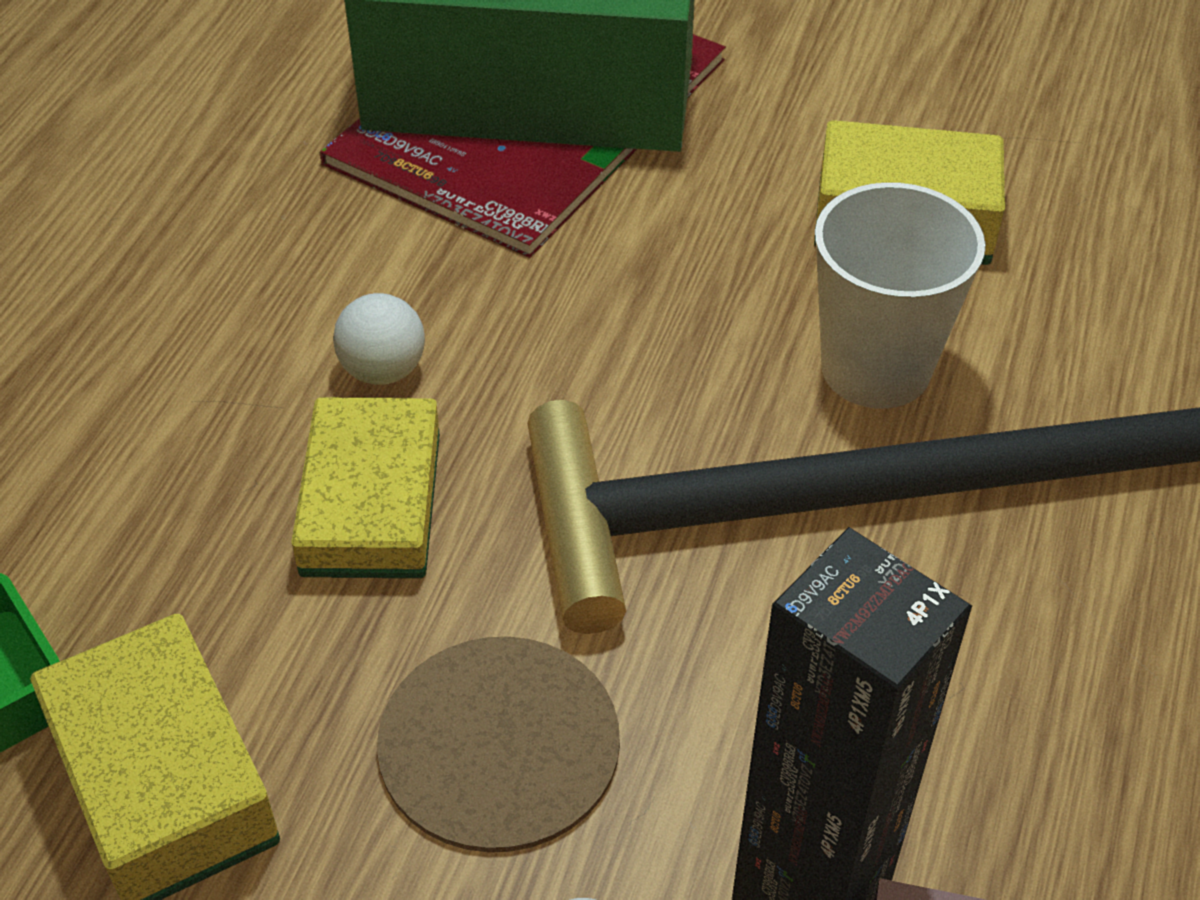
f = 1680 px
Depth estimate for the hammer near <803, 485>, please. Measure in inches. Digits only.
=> 28.7
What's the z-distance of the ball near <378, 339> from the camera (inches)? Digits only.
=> 30.2
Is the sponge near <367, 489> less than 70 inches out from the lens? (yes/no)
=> Yes.
